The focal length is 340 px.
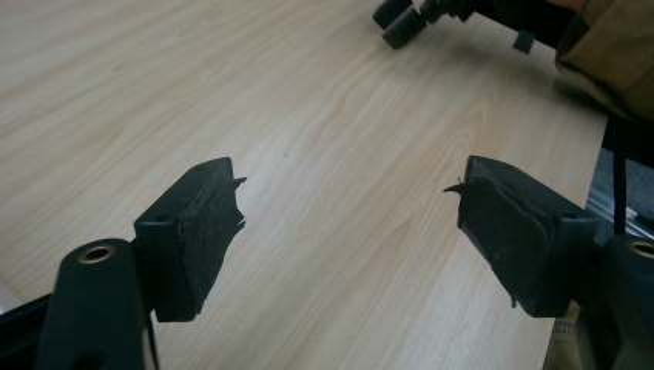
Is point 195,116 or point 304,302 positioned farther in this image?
point 195,116

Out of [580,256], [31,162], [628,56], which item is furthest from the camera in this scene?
[628,56]

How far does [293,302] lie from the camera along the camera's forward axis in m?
0.22

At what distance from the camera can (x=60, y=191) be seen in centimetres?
24.0

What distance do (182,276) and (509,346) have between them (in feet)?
0.77

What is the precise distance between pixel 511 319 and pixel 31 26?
0.49m

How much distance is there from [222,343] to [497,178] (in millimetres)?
186

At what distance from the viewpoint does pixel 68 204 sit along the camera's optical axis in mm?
236

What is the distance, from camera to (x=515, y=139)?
1.098 ft

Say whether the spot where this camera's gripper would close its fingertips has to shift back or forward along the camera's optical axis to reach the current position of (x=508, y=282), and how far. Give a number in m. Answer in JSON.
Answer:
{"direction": "back", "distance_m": 0.026}

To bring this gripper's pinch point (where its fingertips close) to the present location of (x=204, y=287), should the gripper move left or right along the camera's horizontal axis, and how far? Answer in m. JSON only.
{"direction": "left", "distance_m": 0.034}

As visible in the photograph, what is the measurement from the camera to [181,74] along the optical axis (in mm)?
318

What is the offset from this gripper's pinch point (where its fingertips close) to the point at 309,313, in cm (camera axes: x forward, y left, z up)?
(11.1, 1.6, -8.9)

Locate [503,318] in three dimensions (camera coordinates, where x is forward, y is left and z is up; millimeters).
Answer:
(234, -124, -94)

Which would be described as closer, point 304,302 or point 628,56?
point 304,302

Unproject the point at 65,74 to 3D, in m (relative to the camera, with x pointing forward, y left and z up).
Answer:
(0.300, 0.236, 0.100)

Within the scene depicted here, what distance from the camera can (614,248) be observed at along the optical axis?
6.4 centimetres

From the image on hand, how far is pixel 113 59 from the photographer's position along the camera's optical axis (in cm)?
31.7

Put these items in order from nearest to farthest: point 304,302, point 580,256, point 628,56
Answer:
point 580,256, point 304,302, point 628,56

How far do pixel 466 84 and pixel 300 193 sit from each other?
0.785ft

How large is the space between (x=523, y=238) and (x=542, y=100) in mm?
375

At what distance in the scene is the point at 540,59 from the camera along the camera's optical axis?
1.396ft

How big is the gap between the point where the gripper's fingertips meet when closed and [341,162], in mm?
181

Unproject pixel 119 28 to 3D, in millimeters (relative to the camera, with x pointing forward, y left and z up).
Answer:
(341, 213, 161)

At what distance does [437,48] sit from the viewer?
404 millimetres

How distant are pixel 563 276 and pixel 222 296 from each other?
0.20 metres

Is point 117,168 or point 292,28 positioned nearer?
point 117,168
